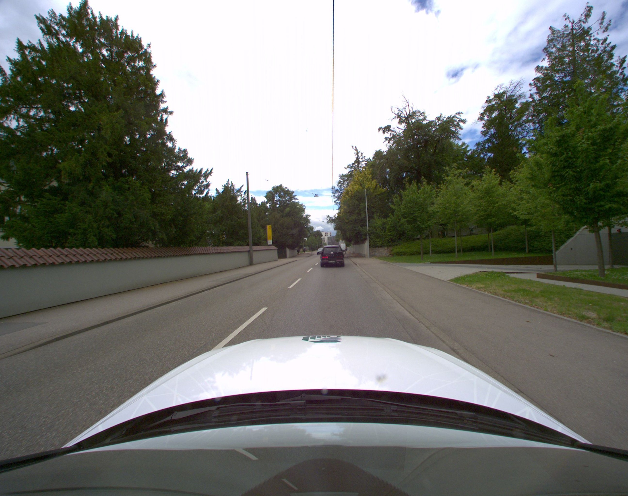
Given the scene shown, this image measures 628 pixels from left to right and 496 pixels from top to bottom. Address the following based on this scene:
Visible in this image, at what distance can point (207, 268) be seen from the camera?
15803 millimetres

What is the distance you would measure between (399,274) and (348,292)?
519 centimetres

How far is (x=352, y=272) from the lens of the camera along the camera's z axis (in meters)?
14.9

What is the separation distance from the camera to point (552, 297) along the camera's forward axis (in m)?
5.69

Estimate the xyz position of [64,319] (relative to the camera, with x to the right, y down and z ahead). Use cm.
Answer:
(-623, 176, 576)

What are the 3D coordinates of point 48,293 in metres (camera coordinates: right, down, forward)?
(-7.96, 1.36, 6.93)

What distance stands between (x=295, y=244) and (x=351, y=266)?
89.2 feet

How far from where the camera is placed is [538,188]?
901cm

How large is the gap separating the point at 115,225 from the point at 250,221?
530 inches

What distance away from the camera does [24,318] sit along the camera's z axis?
5924 mm

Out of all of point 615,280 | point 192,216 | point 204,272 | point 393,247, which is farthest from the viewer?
point 393,247

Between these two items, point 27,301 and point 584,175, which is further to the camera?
point 584,175

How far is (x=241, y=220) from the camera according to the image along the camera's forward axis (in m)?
24.6

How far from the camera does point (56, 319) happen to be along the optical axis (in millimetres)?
5820

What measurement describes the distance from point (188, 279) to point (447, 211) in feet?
62.9

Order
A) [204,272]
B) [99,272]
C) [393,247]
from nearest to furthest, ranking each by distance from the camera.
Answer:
[99,272]
[204,272]
[393,247]

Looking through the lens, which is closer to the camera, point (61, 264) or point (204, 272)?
point (61, 264)

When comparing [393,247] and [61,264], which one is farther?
[393,247]

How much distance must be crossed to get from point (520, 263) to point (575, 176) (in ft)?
39.3

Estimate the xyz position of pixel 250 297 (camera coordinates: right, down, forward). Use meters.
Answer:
(-2.18, 1.62, 7.58)

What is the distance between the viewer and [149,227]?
1117cm

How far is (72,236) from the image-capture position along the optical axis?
31.8ft

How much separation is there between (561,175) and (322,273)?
11114 mm
